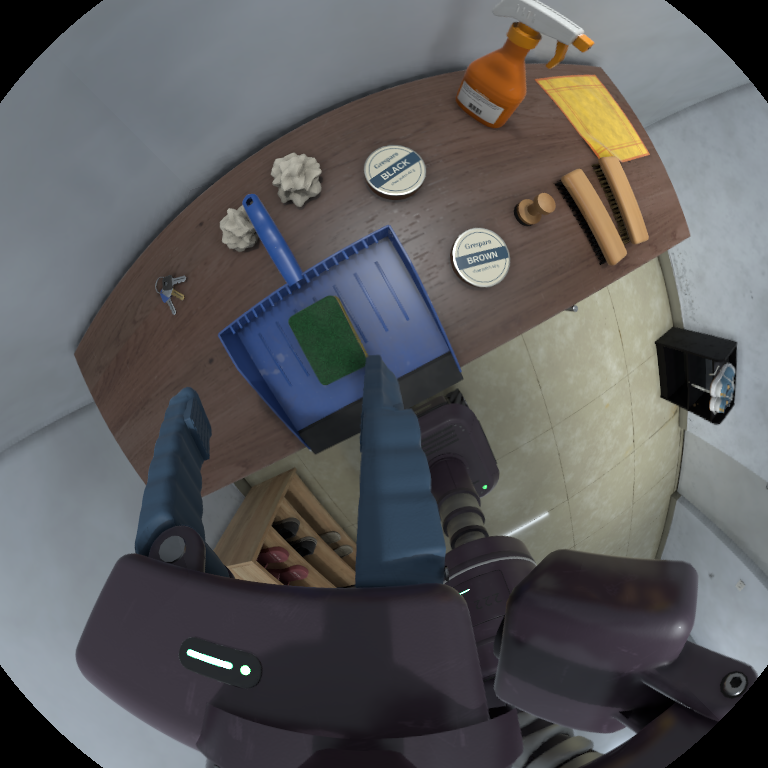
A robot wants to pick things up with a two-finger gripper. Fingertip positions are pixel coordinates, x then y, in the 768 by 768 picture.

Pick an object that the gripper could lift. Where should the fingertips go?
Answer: [[359, 173], [429, 179]]

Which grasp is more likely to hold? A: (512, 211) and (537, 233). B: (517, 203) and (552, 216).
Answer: B

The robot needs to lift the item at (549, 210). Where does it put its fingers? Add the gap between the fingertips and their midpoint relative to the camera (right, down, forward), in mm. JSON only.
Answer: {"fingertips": [[525, 192], [545, 224]], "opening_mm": 49, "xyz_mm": [193, -223, 281]}

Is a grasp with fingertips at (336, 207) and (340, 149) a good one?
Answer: No

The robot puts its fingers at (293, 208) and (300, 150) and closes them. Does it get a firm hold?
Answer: Yes

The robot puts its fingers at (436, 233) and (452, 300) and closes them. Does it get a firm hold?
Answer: No

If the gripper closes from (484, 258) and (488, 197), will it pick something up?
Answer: No

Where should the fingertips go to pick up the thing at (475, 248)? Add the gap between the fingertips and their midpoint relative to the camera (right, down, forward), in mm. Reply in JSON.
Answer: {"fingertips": [[462, 228], [492, 290]], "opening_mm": 90, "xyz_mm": [120, -160, 331]}

